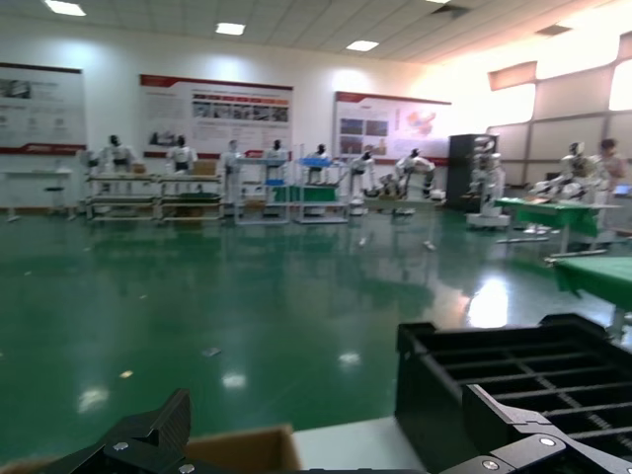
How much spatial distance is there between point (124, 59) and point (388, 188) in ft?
17.11

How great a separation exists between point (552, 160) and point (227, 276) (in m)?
6.95

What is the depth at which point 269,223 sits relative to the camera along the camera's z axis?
20.444 ft

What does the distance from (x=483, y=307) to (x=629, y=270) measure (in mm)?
1540

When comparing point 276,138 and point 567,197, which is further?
point 276,138

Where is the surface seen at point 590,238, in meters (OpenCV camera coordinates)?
(3.799, 0.045, 5.266)

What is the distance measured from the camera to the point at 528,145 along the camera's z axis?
26.242ft

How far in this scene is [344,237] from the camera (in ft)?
18.15

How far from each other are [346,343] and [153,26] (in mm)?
6381

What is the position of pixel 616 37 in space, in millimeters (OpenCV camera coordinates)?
(4991, -3263, 6319)

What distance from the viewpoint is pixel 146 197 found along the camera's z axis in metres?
6.10

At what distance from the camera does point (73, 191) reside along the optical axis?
6.57 m

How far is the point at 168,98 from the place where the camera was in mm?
7080

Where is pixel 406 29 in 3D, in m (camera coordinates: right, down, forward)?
(1.526, -3.385, 6.317)

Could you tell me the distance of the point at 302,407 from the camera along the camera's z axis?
1837 millimetres

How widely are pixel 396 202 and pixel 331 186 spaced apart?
2.25 m

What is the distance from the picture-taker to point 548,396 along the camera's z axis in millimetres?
489

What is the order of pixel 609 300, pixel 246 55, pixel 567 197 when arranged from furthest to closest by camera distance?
pixel 246 55, pixel 567 197, pixel 609 300

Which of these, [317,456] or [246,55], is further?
[246,55]

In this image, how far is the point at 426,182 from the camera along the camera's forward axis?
480.1 cm

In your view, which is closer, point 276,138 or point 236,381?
point 236,381

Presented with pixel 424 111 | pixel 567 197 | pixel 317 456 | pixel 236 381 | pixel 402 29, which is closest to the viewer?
pixel 317 456

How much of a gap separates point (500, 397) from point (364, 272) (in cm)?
352.6
